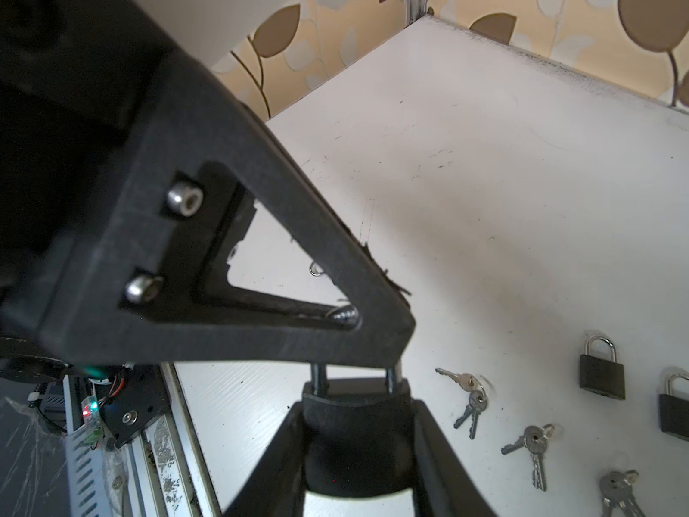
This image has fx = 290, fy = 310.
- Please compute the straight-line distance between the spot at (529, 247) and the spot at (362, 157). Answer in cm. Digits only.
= 26.4
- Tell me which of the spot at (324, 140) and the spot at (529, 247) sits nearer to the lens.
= spot at (529, 247)
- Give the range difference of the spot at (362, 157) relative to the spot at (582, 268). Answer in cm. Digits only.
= 15.1
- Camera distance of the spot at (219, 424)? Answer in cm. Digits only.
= 32.4
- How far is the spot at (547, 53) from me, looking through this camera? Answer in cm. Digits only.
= 48.4
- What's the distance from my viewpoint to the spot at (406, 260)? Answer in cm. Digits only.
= 35.9
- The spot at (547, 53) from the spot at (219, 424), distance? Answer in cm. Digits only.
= 72.5
